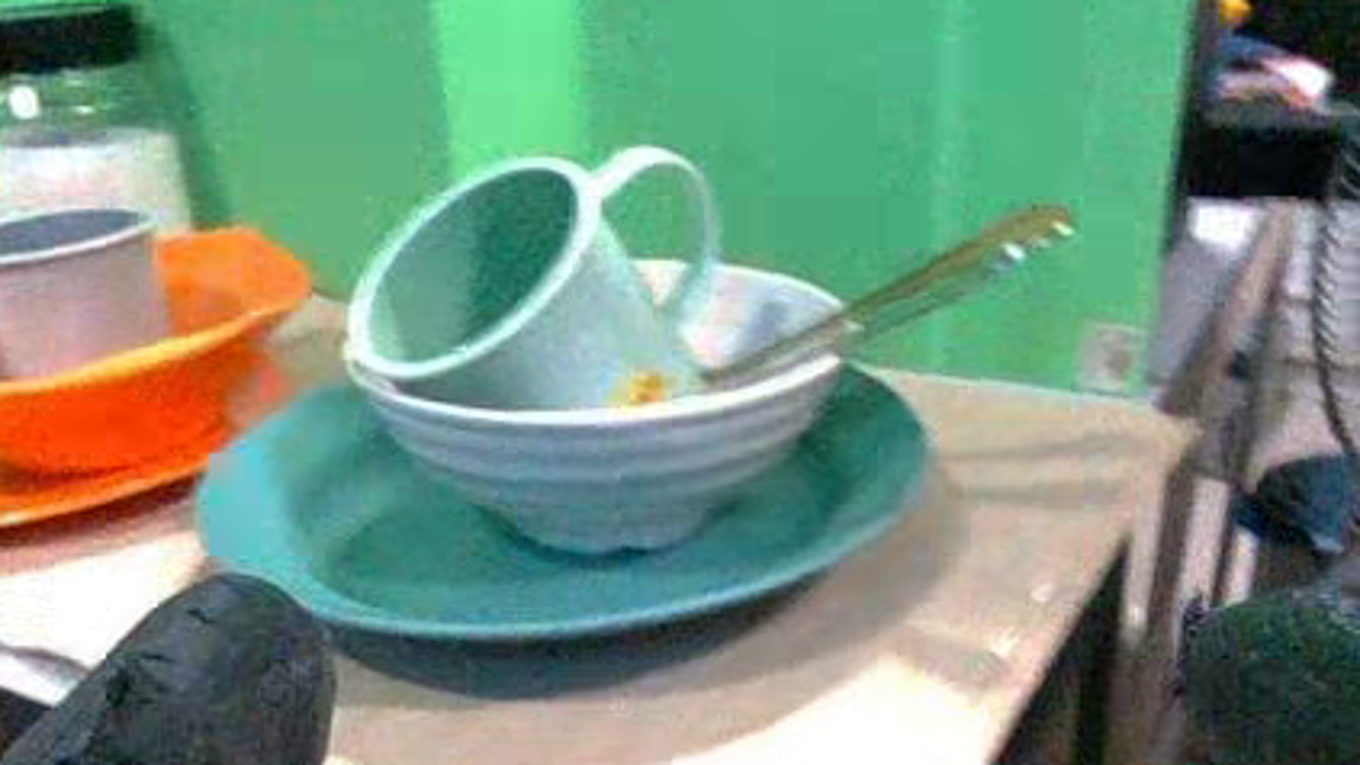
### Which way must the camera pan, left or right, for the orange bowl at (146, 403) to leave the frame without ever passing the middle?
Right

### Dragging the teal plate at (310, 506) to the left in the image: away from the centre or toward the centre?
Away from the centre

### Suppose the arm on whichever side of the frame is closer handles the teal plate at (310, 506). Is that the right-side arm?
No

